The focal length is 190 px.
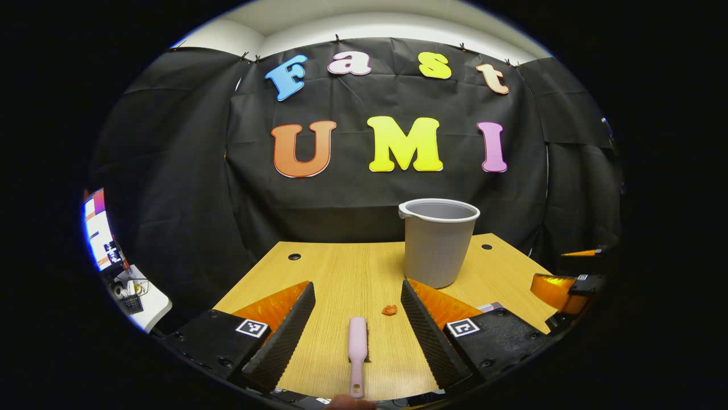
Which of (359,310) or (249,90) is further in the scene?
(249,90)

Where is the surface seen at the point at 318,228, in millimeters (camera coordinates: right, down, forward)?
(-180, 88, 725)

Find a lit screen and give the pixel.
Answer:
[96, 230]

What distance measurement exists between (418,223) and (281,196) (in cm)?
56.8

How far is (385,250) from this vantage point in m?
0.648

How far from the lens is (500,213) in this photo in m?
0.721

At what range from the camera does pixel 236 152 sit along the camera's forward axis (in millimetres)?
655

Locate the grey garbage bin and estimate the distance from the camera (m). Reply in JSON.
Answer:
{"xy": [438, 242], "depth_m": 0.370}

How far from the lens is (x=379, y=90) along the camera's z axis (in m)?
0.720

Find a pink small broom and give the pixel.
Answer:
(357,353)

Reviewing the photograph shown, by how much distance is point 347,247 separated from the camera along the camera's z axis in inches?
26.64

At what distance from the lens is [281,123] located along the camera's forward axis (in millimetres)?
721

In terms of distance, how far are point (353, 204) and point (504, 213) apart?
0.751 meters

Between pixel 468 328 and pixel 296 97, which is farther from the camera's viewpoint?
pixel 296 97

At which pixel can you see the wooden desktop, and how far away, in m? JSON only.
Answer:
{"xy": [341, 273], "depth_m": 0.514}

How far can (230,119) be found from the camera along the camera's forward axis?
0.622m

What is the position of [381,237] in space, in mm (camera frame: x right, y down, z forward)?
(80, 135, 743)

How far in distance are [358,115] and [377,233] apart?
609mm

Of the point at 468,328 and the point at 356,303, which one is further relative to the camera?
the point at 356,303

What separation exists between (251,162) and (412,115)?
789mm

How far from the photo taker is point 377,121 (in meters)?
0.746
